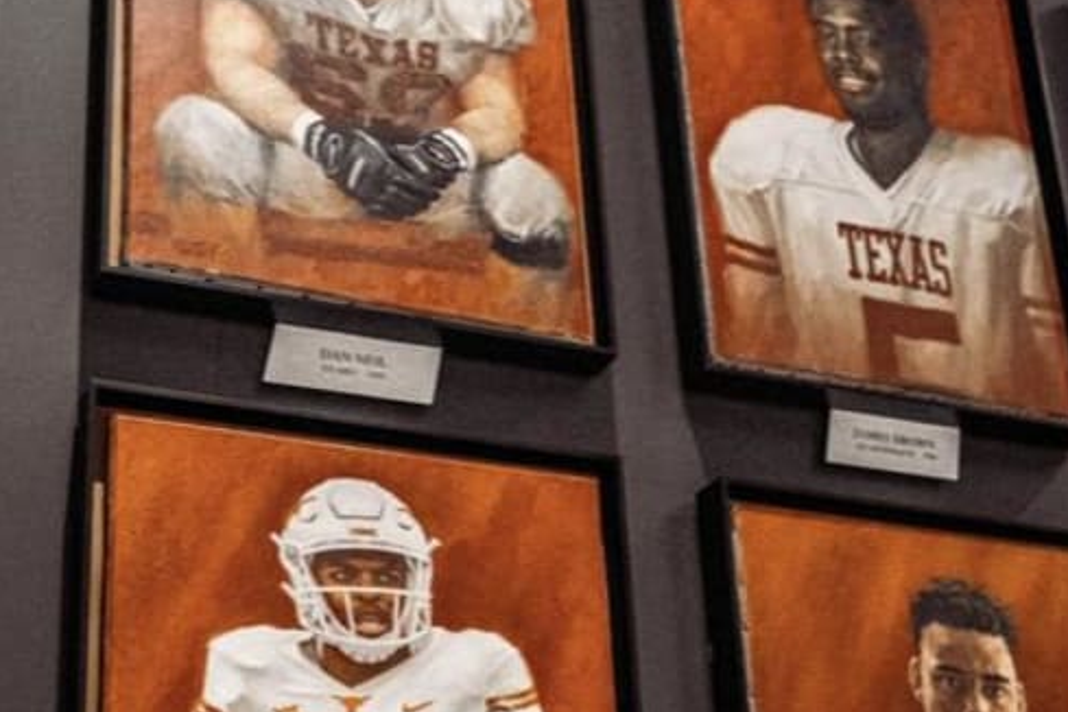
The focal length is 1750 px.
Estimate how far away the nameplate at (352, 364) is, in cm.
144.3
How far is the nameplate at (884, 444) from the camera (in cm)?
161.0
